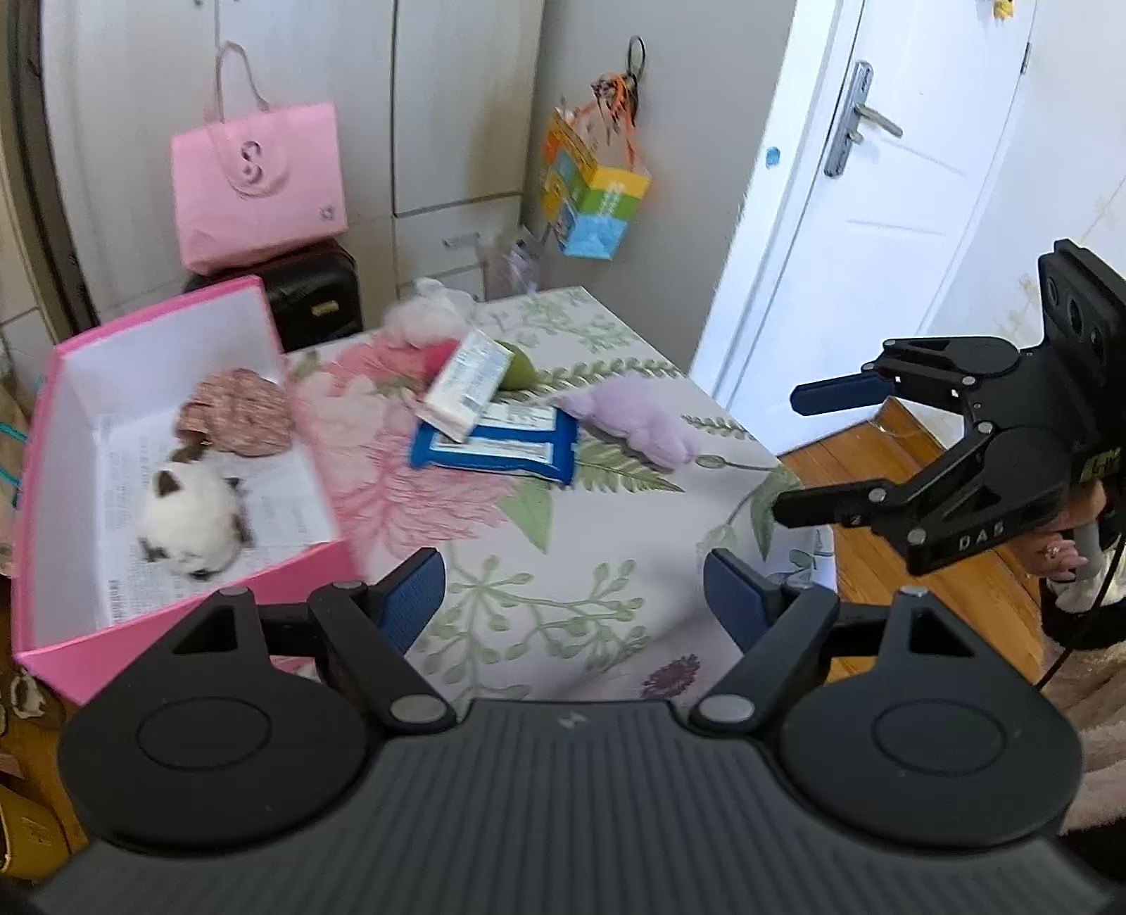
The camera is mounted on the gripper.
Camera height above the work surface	309 mm
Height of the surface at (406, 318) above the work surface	39 mm
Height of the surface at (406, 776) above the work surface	248 mm
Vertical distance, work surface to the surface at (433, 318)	39 mm
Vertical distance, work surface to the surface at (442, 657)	0 mm
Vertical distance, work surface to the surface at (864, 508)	179 mm
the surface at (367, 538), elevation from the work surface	0 mm
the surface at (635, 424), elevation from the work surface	32 mm
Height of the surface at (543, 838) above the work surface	254 mm
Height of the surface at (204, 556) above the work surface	38 mm
